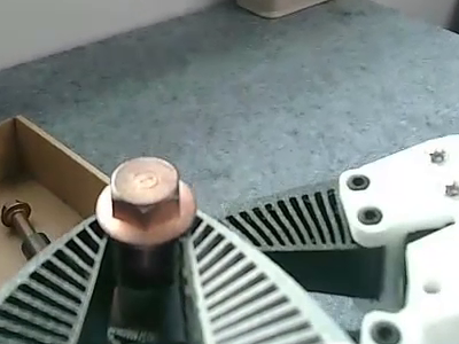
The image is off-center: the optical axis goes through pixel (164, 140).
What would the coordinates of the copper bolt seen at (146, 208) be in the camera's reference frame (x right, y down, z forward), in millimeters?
(-4, 15, 110)
